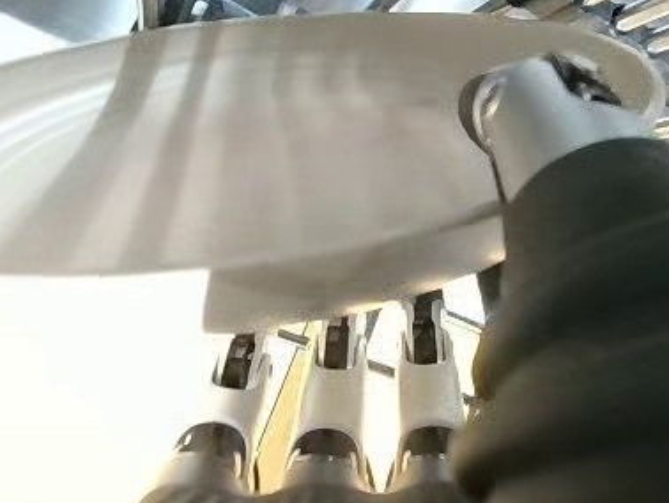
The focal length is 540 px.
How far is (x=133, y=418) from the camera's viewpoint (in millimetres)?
406

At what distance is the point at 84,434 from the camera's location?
40.0 cm

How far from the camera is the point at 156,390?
406mm

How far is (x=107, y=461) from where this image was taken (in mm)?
406

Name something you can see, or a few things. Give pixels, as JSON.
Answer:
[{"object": "pale round plate", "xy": [170, 151]}]
